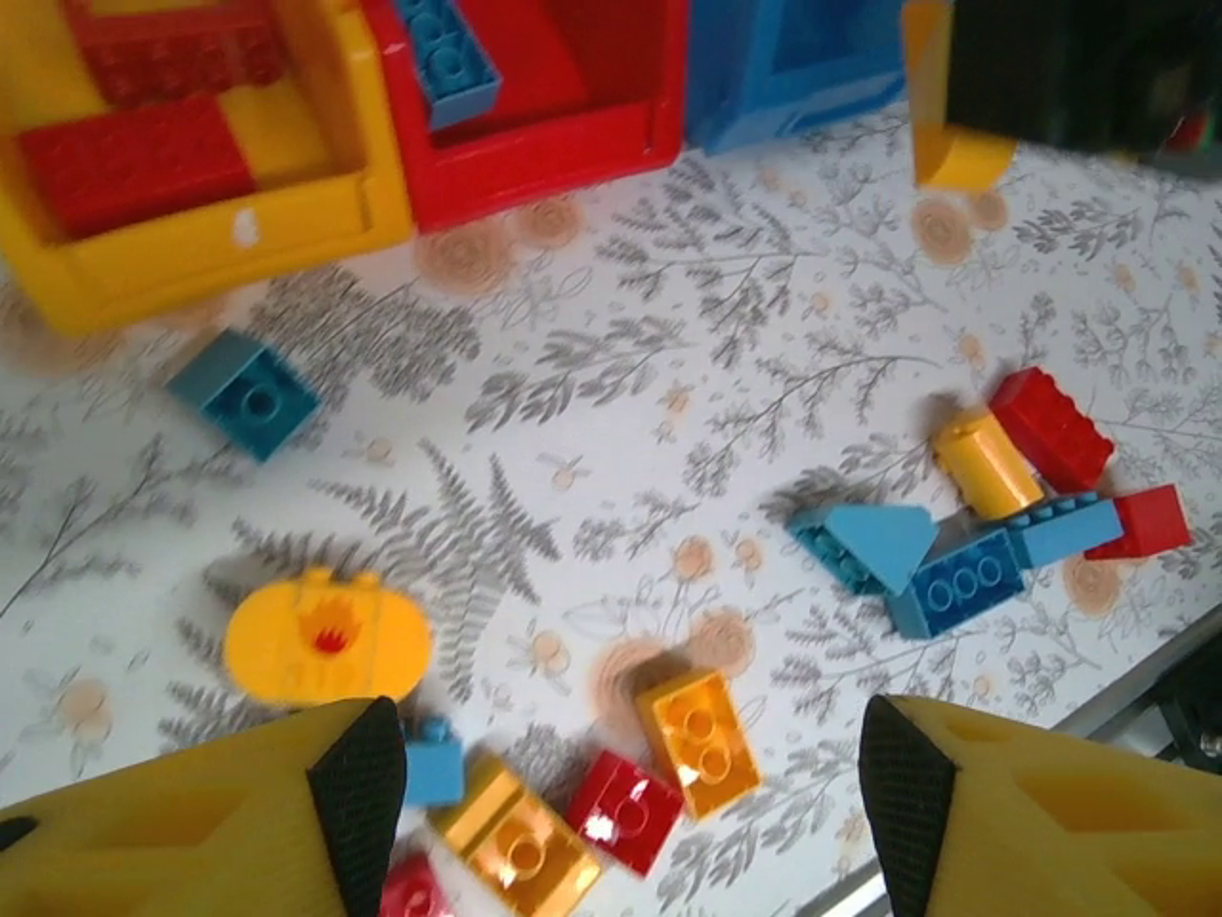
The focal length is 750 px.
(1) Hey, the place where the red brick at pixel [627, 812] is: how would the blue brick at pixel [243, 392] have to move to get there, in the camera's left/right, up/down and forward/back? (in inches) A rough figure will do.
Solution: 5 in right / 6 in down / 1 in forward.
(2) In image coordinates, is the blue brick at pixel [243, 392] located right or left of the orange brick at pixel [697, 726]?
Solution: Left.
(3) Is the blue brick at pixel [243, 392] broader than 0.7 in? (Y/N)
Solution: Y.
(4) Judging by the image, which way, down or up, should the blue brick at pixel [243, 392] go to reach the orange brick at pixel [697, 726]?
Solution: Down.
